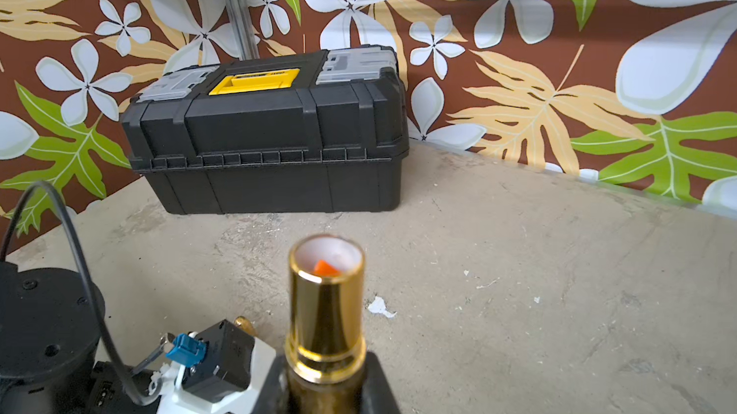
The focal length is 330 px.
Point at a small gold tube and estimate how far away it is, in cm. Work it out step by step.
Location: (327, 350)
Edges: (285, 354), (365, 354)
Span in pixels = 365 - 285 = 80 px
True span: about 1.8 cm
Depth = focal length * true span / span in pixels = 330 * 1.8 / 80 = 7.4 cm
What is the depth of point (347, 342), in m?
0.073
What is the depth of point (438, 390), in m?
0.299
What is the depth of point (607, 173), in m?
0.495
